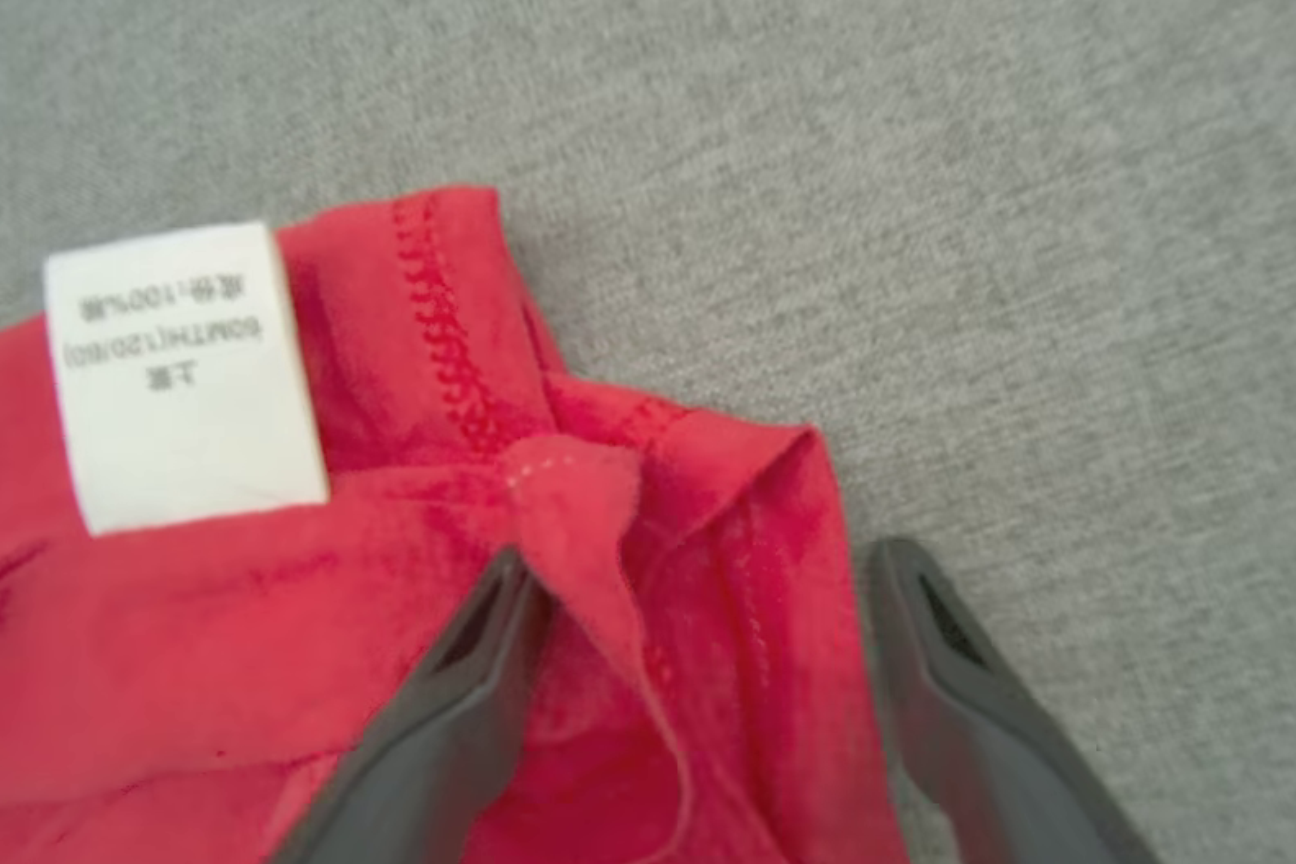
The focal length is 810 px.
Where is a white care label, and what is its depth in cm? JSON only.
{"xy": [184, 375], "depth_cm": 9.4}
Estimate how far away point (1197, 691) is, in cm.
8.5
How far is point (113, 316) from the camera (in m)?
0.091
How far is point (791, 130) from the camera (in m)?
0.103
